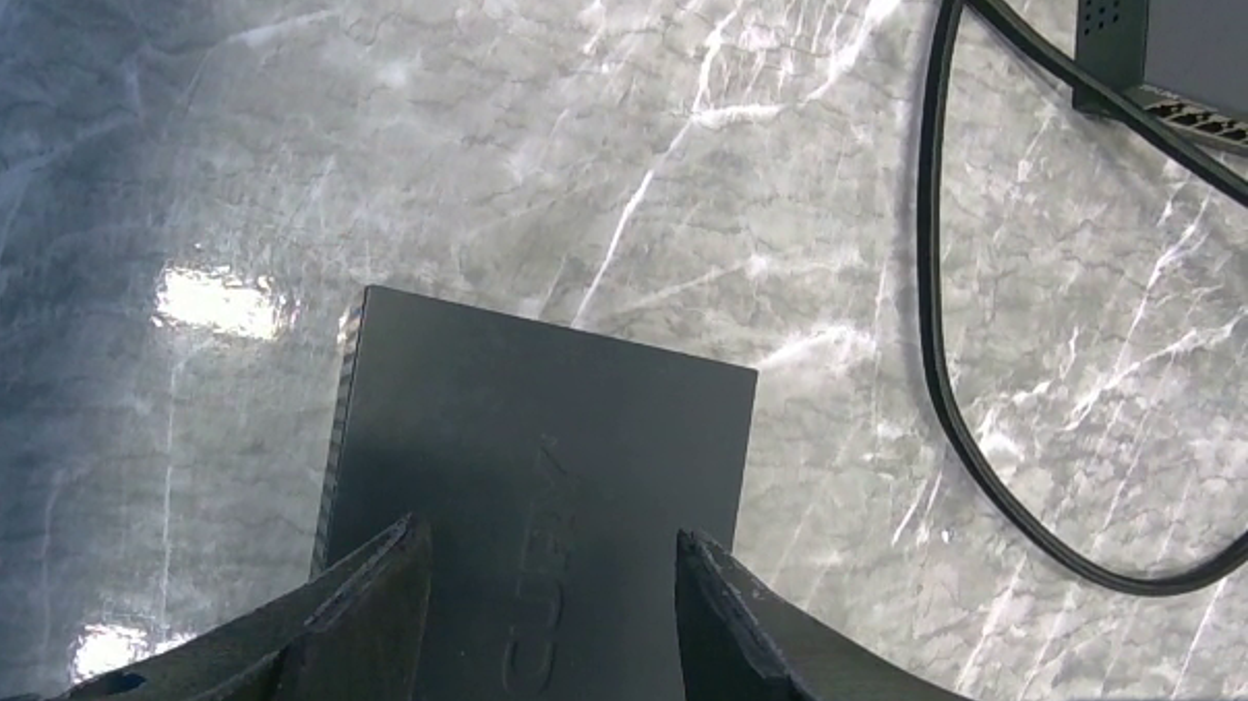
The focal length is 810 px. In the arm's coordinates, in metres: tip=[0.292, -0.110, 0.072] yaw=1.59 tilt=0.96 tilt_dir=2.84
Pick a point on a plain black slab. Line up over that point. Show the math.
Plain black slab: at (555, 451)
Spot straight below the gripper: (493, 528)
Gap right in the image ~ 0.014 m
Gap up in the image ~ 0.017 m
Image right, in the arm's axes = (cos(yaw), sin(yaw)) = (cos(1.59), sin(1.59)) = (-0.019, 1.000)
Image up, in the arm's axes = (-sin(yaw), cos(yaw)) = (-1.000, -0.019)
Move = gap right * image right + gap up * image up = 0.014 * (-0.019, 1.000) + 0.017 * (-1.000, -0.019) = (-0.017, 0.014) m
New position = tip + move = (0.292, -0.110) + (-0.017, 0.014) = (0.275, -0.096) m
Length of the move = sqrt((-0.017)**2 + 0.014**2) = 0.022 m
Lined up to begin with (within 0.02 m)? 0.022 >= 0.02, so no
